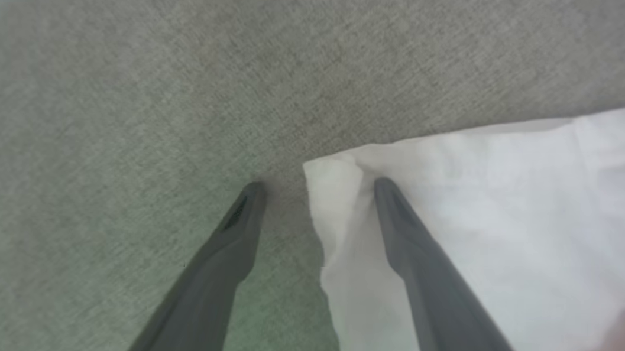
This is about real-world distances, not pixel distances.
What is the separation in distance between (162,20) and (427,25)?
3.11 inches

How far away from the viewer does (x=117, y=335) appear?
10.9 centimetres

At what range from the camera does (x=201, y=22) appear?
86 millimetres

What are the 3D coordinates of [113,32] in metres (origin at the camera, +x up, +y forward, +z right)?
(0.043, 0.089, -0.060)

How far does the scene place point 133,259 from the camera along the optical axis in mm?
102

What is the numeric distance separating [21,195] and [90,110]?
38 millimetres

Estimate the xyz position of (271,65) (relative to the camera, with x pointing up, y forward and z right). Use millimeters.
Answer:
(33, 88, -12)

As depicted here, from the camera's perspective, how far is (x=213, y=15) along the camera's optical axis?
86 mm

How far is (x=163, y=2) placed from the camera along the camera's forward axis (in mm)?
86

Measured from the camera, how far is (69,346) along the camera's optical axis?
0.11 meters

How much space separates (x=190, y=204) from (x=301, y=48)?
0.200 feet

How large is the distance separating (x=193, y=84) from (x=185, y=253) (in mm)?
56

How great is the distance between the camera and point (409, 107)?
0.293 ft

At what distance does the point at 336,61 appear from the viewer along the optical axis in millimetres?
87

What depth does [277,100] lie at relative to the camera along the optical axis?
0.298 ft

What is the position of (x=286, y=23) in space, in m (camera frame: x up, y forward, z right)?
(0.045, 0.085, -0.008)

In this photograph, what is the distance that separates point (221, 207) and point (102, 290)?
0.05 meters
